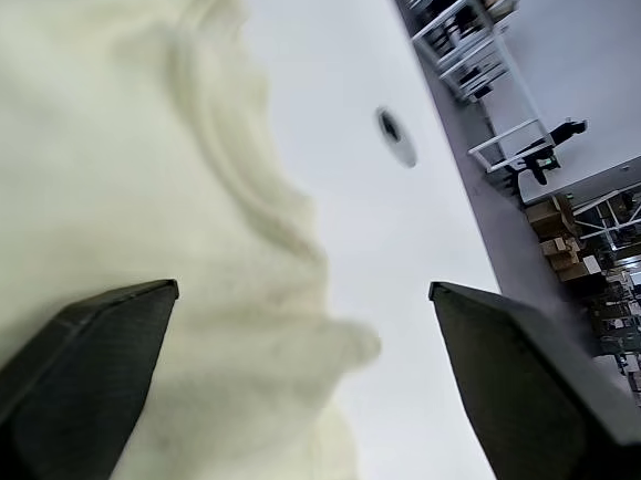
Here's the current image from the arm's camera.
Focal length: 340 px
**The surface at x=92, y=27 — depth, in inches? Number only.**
4.7

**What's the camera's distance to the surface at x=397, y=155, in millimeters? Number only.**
296

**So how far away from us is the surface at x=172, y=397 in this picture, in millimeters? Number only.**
87

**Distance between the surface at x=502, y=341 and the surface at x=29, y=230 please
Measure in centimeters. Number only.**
11.1

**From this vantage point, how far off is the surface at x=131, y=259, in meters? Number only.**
0.096

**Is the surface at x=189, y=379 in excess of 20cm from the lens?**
No

